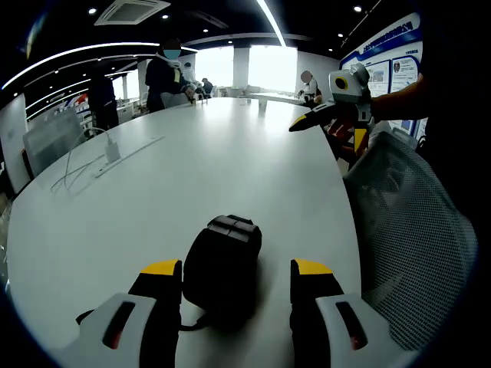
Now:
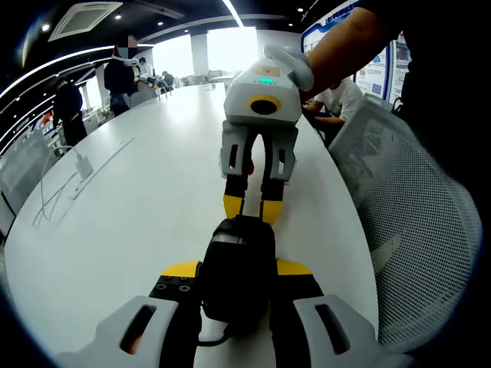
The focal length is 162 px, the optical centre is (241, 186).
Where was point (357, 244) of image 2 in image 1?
[355, 273]
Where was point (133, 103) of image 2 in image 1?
[170, 103]
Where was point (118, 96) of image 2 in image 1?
[156, 94]
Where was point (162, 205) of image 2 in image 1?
[179, 202]
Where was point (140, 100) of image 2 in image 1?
[176, 102]
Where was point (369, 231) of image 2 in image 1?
[370, 264]
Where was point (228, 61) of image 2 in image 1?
[267, 79]
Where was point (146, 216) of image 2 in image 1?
[162, 208]
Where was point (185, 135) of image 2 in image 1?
[214, 143]
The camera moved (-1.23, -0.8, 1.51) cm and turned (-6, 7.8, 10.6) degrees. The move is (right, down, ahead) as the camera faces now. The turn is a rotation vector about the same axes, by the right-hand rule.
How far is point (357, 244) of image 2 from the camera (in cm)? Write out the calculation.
Match in image 1: (355, 273)
Lens distortion: too large to triangulate
Depth ≈ 17.0 cm
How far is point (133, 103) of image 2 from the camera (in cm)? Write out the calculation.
Match in image 1: (170, 103)
Lens distortion: too large to triangulate
Depth ≈ 101.3 cm
